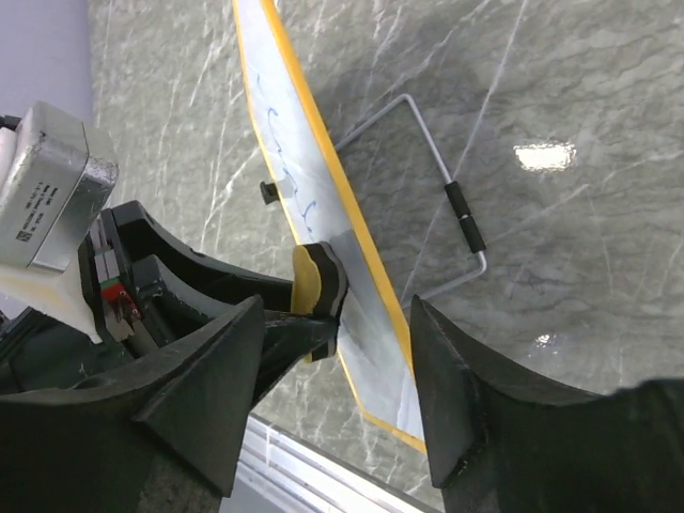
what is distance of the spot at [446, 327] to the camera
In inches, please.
about 4.4 inches
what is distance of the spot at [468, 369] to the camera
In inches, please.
about 3.3 inches
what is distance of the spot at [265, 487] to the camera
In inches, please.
about 19.1 inches
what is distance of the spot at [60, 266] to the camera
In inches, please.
about 5.1 inches
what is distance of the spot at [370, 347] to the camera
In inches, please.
about 9.0 inches
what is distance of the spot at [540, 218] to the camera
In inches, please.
about 10.8 inches
